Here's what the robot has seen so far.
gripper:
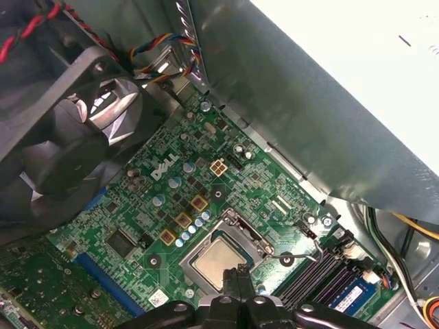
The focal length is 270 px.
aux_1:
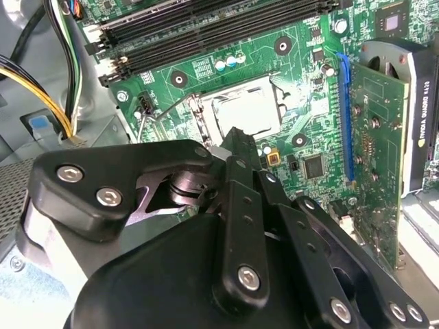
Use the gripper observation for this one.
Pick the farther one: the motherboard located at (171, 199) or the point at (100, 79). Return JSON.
{"value": "motherboard located at (171, 199)"}
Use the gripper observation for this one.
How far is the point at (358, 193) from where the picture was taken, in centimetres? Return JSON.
{"value_cm": 14.5}
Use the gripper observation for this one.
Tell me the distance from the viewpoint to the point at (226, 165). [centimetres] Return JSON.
{"value_cm": 21.6}
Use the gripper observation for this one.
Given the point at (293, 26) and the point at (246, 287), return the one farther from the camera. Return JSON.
{"value": "point at (246, 287)"}
